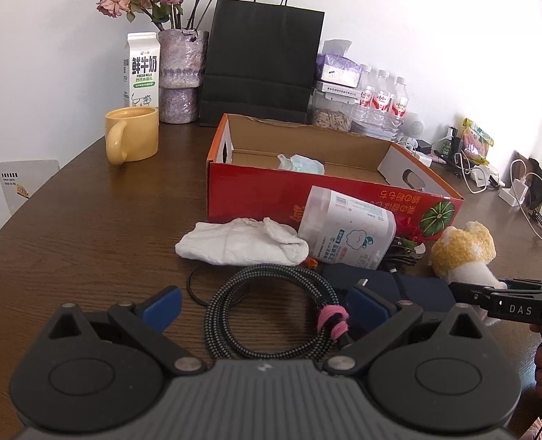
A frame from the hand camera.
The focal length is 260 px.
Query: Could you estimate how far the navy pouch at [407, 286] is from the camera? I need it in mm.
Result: 197 millimetres
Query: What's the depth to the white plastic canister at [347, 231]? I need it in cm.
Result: 22 centimetres
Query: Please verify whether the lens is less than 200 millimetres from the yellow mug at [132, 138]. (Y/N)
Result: N
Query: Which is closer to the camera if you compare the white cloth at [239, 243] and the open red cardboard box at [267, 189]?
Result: The white cloth
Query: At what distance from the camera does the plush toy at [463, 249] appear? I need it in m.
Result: 0.22 metres
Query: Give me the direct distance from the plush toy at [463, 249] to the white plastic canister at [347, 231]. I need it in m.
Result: 0.14 metres
